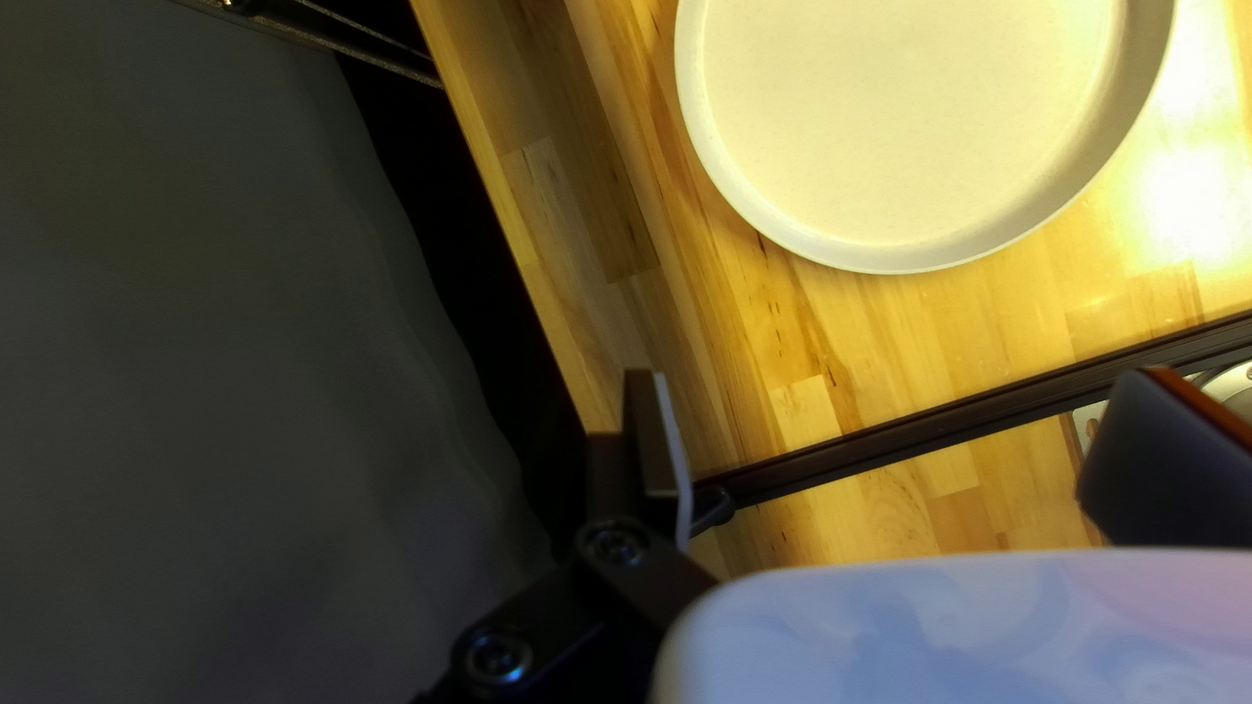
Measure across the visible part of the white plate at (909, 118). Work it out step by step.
Actual size ≈ 22.5 cm
Edges: (689, 134), (1126, 134)
Size in the image = 1126 - 689 = 437 px
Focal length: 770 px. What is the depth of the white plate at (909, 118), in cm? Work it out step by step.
Distance from the camera = focal length × actual size / size in the image = 770 × 22.5 / 437 = 39.6 cm
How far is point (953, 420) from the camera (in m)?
0.48
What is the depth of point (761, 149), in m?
0.44
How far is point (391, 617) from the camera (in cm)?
47.8
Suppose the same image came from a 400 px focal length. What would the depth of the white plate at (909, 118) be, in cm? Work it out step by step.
Distance from the camera = focal length × actual size / size in the image = 400 × 22.5 / 437 = 20.6 cm
